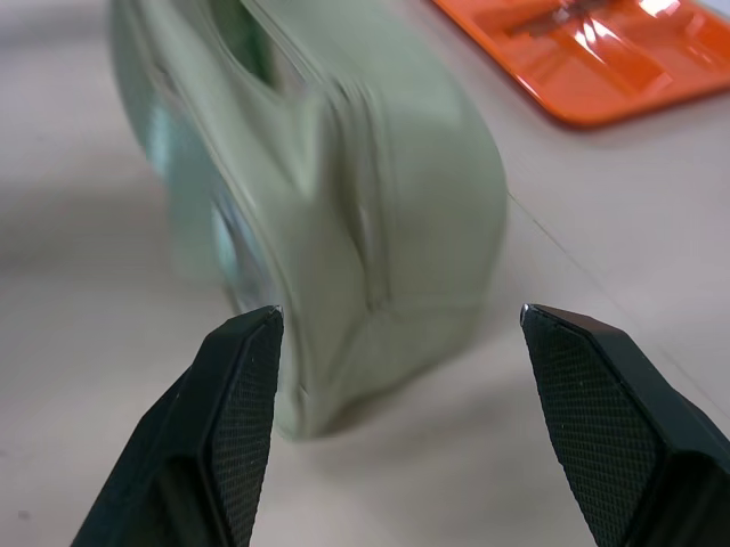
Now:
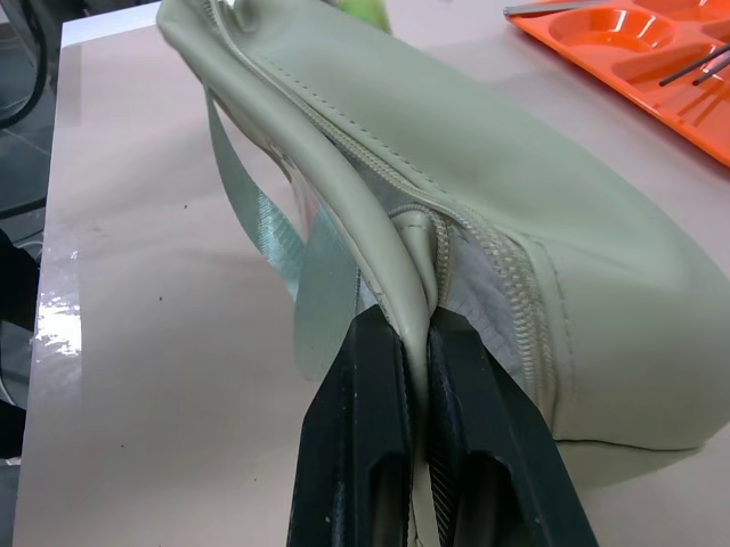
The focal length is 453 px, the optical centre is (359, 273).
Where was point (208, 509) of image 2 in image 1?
[59, 419]
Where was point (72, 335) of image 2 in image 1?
out of view
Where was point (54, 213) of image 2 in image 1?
out of view
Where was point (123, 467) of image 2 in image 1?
out of view
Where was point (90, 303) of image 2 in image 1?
out of view
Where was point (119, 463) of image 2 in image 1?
out of view
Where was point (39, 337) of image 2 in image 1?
out of view
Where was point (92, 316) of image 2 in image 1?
out of view
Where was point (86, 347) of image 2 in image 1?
out of view
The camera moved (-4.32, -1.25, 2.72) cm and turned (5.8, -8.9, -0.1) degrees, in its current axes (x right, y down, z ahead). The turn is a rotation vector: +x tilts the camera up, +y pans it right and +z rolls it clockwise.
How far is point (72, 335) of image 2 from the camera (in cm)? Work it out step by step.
Match in image 1: out of view, so can't triangulate
Depth ~ 27.3 cm
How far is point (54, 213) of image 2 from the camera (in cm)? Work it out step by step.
Match in image 1: out of view, so can't triangulate
Depth ~ 35.8 cm
